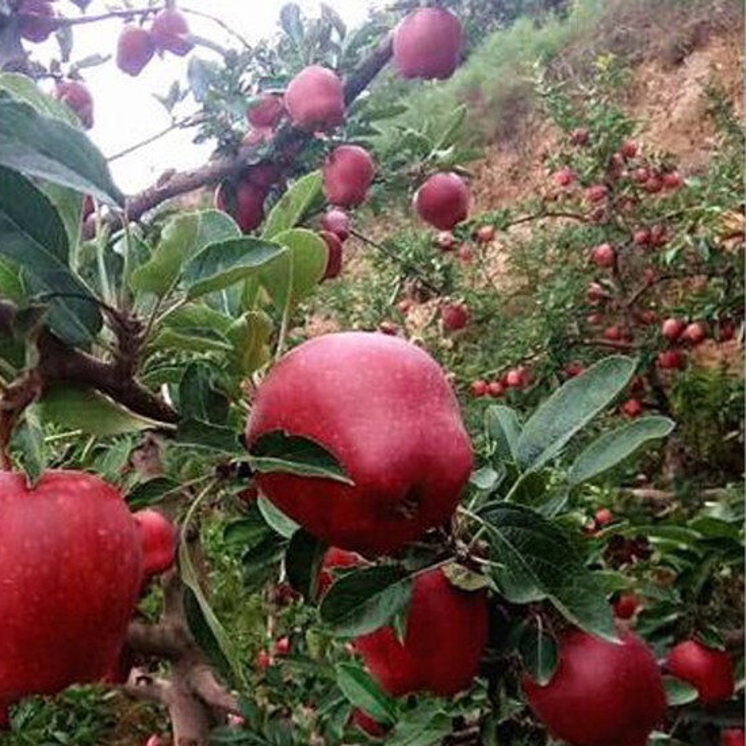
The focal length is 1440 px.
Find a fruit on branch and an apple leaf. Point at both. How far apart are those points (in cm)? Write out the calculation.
Fruit on branch: at (27, 581), depth: about 48.2 cm
Apple leaf: at (572, 410), depth: about 63.1 cm
Offset across the image: about 22.2 cm
Depth offset = 63.1 - 48.2 = 14.9 cm
Straight-line distance = sqrt(offset across the image^2 + depth offset^2) = sqrt(22.2^2 + 14.9^2) = 26.7 cm
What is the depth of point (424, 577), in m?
0.612
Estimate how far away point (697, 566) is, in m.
0.799
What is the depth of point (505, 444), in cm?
65.9
